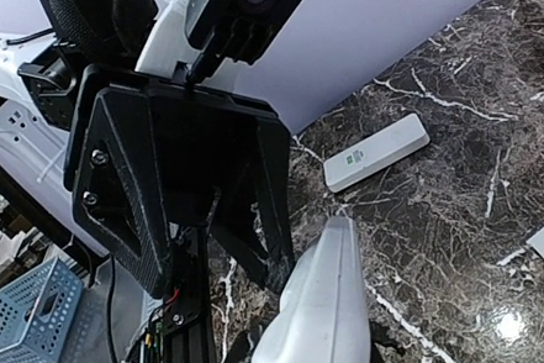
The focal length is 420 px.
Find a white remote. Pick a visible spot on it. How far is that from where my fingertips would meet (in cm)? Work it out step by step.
Where the fingertips would meet: pixel (303, 347), depth ≈ 9.4 cm
White remote: pixel (396, 141), depth ≈ 50.3 cm
Ahead = object depth - fingertip depth = 50.3 - 9.4 = 40.9 cm
Right of the fingertips ≈ 11.5 cm
Down from the fingertips ≈ -4.2 cm
Total distance = √(ahead² + right² + down²) = √(40.9² + 11.5² + (-4.2)²) = 42.7 cm
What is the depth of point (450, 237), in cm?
37.2
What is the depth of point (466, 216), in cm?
37.7
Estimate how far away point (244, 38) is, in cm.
16.9
